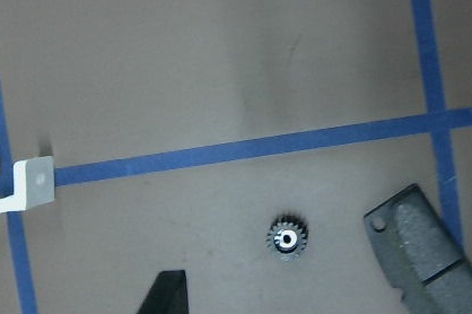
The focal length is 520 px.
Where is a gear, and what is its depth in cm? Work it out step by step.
Pixel: (286, 238)
Edge pixels: (276, 254), (299, 219)
Apparent size = √((299 − 276)² + (254 − 219)²) = 42 px
Physical size ≈ 2.2 cm
Depth = focal length × physical size ÷ apparent size = 520 × 2.2 ÷ 42 = 27.2 cm
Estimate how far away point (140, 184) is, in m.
0.29
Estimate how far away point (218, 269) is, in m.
0.29
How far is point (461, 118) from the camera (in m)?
0.28
